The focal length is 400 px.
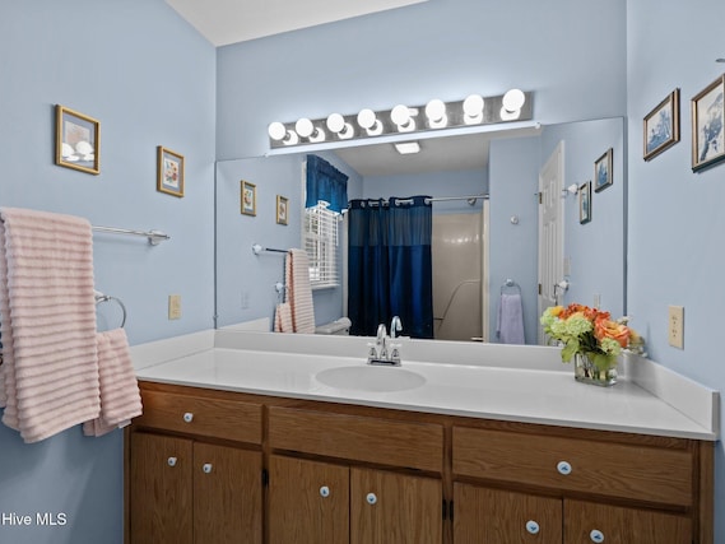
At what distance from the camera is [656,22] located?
1278 millimetres

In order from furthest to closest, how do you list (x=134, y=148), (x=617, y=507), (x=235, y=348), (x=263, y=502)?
1. (x=235, y=348)
2. (x=134, y=148)
3. (x=263, y=502)
4. (x=617, y=507)

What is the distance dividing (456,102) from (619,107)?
63 cm

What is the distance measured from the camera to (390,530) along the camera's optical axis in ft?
4.04

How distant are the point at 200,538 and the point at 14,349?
917 mm

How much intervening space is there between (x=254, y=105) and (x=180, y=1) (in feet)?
1.68

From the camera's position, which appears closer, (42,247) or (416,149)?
(42,247)

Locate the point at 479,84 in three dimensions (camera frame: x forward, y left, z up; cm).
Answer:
(173, -51, 81)

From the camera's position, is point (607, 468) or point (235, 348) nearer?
point (607, 468)

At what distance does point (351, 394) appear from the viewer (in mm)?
1288

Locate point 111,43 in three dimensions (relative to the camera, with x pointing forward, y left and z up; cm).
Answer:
(153, 97, 88)

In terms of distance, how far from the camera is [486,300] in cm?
173

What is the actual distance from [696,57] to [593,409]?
983 millimetres

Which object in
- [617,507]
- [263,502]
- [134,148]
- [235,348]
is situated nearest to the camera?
[617,507]

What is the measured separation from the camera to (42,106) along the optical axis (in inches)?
50.9

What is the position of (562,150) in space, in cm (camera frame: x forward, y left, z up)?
(162, -81, 49)

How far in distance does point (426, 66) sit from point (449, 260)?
87 centimetres

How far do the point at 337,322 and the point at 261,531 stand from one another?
88 centimetres

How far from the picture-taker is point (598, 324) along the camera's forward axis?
134 centimetres

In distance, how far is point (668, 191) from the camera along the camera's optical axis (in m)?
1.21

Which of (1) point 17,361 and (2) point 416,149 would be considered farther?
(2) point 416,149

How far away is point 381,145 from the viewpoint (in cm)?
182

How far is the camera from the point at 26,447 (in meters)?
1.25
